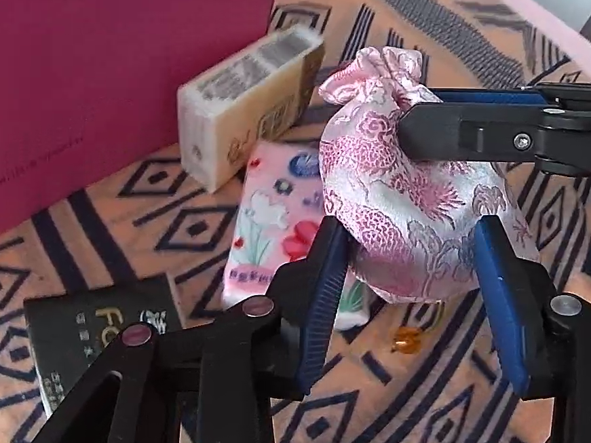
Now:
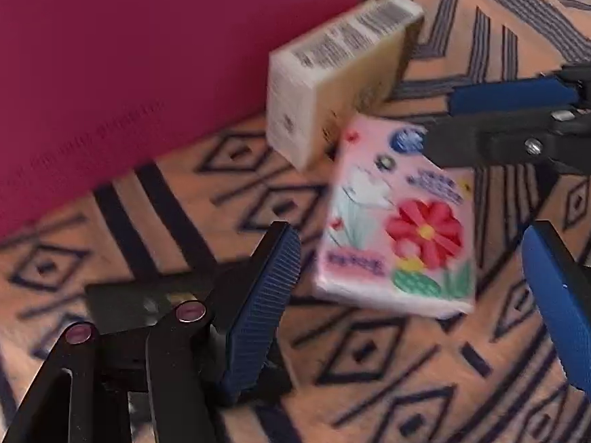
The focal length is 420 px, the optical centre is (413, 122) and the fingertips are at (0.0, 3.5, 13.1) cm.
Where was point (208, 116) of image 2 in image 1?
[129, 144]
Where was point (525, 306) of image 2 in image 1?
[425, 317]
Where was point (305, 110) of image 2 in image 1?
[209, 140]
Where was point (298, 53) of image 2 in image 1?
[201, 87]
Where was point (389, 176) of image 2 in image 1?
[286, 199]
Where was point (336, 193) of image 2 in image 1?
[240, 215]
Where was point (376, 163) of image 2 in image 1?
[275, 187]
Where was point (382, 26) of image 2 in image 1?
[282, 58]
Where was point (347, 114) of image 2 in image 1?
[251, 141]
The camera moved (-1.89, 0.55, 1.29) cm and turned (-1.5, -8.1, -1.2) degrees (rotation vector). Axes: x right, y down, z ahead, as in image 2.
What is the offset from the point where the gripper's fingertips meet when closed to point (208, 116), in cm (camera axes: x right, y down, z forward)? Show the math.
Match in image 1: (129, 144)
Lens distortion: too large to triangulate
Depth by eye: about 16.2 cm
Right of the camera: about -8.6 cm
Down from the camera: about -0.3 cm
From the fingertips = (right, down, depth) - fingertips = (-8.6, -0.3, 16.2) - (0.0, 3.5, 13.1) = (-8.6, -3.8, 3.1) cm
Would the fingertips close on that exact spot? no
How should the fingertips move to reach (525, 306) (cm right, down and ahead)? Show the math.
Match in image 1: (425, 317)
Lens distortion: too large to triangulate
Depth by eye: about 15.9 cm
Right of the camera: about 4.7 cm
Down from the camera: about 7.7 cm
From the fingertips = (right, down, depth) - fingertips = (4.7, 7.7, 15.9) - (0.0, 3.5, 13.1) = (4.7, 4.2, 2.8) cm
Would the fingertips close on that exact spot? no
